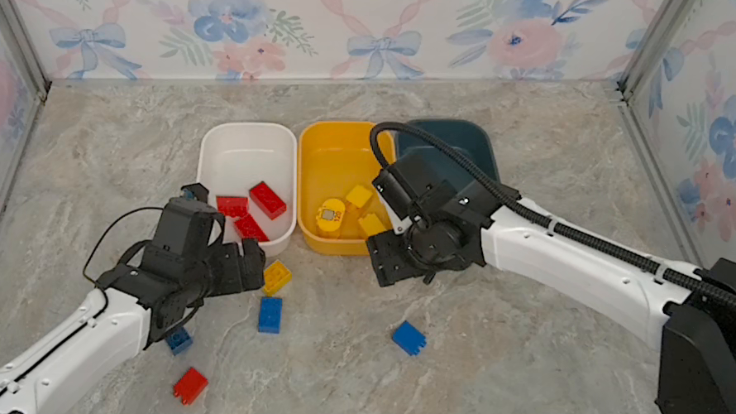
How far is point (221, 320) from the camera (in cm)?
92.4
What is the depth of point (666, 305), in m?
0.473
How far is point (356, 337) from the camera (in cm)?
90.8
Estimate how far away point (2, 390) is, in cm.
46.1
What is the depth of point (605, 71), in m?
1.253
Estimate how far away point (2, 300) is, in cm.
94.4
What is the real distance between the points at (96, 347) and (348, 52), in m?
0.820
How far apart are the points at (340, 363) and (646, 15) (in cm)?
84.5
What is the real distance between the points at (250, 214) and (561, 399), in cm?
53.0
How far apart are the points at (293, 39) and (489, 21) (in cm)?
37.4
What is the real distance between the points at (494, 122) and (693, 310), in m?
0.736
